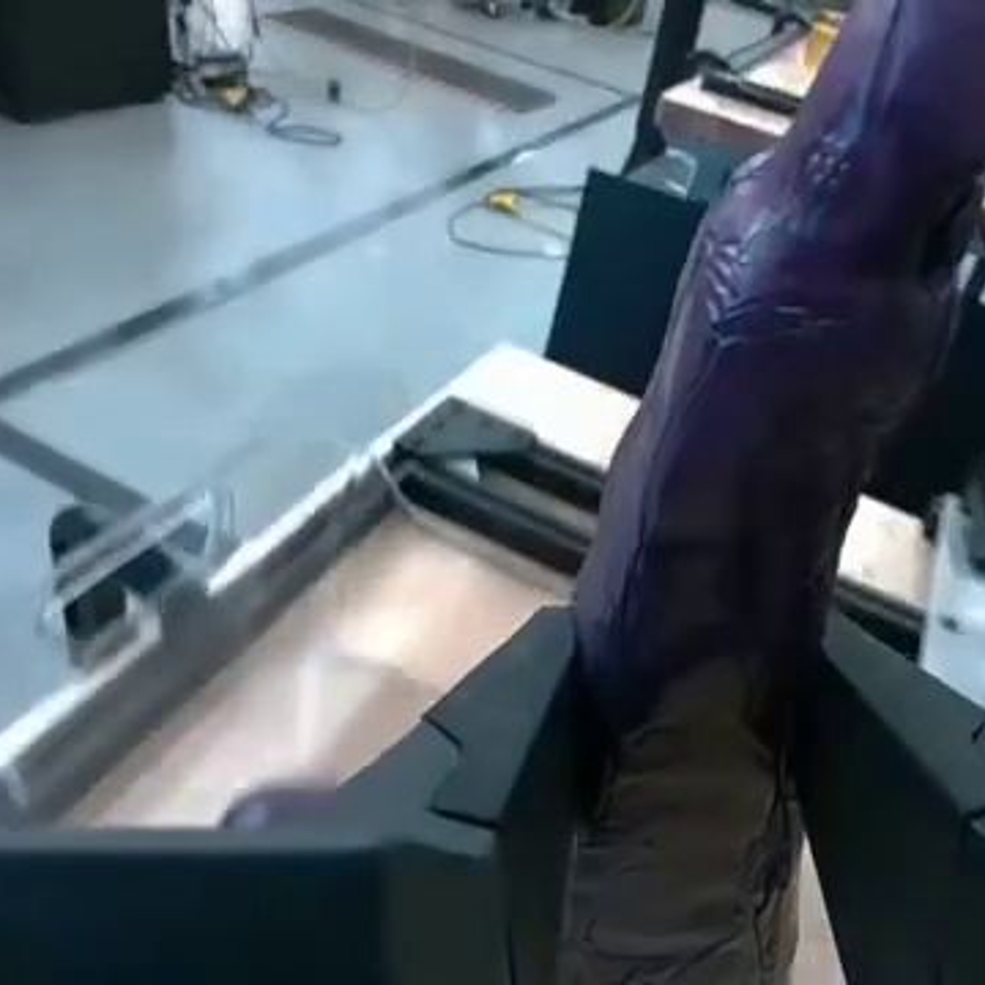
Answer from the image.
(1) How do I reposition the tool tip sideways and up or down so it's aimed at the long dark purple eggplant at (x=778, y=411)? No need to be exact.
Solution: right 1 cm, then up 4 cm
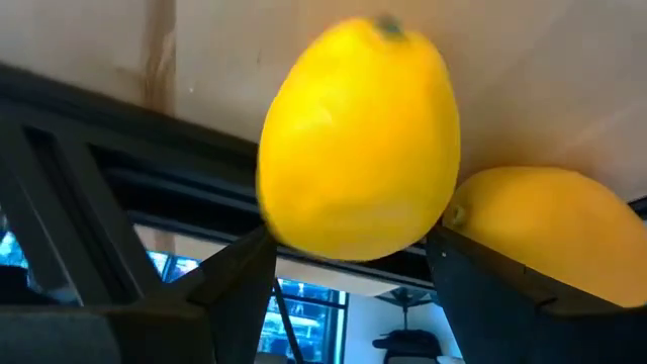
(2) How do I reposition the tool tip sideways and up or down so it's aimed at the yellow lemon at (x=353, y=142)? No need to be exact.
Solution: left 0 cm, then up 4 cm
